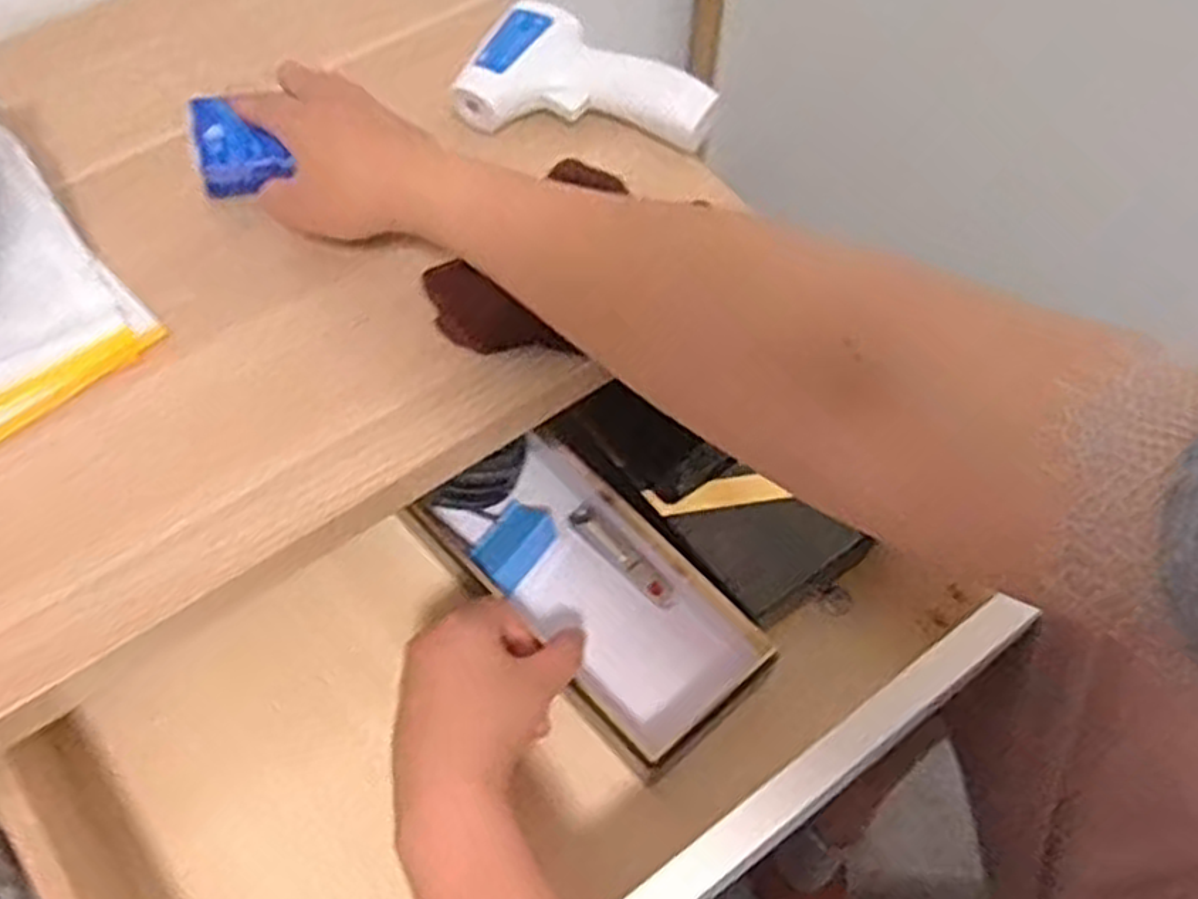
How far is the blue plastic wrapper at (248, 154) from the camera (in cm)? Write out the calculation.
Endpoints: (194, 157), (294, 157)
Actual size ~ 5.3 cm
Size in the image = 294 - 194 = 100 px
Focal length ~ 970 px
Distance = focal length * actual size / size in the image = 970 * 5.3 / 100 = 51.4 cm
